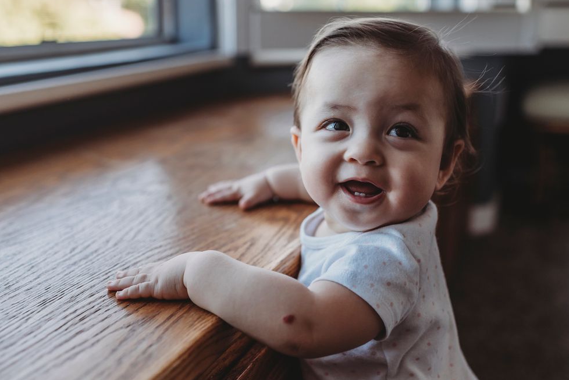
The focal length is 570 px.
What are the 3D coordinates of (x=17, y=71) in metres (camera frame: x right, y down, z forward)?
(-0.51, -0.23, 1.09)

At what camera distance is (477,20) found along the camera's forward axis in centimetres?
186

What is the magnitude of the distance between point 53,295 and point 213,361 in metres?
0.16

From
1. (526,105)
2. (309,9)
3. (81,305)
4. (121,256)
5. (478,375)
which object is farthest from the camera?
(526,105)

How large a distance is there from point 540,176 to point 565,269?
0.50 meters

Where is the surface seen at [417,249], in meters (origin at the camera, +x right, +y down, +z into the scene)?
(0.13, 0.06, 0.54)

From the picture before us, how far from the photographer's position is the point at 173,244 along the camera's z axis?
625mm

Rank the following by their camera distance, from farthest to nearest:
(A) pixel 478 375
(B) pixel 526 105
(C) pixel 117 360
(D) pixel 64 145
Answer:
(B) pixel 526 105, (A) pixel 478 375, (D) pixel 64 145, (C) pixel 117 360

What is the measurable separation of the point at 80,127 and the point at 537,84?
1916 millimetres

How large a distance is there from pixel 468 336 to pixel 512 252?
638mm

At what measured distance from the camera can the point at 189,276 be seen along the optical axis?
49 centimetres

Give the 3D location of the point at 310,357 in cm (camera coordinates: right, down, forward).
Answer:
(2, 14, 47)

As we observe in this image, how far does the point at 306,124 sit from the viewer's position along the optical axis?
589 mm

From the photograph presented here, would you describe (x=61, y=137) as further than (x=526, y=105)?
No

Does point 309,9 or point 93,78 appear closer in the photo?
point 93,78

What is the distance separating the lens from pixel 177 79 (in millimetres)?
1547

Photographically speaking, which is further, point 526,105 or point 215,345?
point 526,105

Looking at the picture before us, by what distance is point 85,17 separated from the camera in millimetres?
1375

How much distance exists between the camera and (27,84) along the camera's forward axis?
1.06 m

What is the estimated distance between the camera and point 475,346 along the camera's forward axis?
151 cm

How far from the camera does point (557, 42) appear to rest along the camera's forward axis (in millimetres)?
2233

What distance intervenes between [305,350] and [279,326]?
0.10 feet

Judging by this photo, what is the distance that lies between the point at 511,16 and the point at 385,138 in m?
1.57
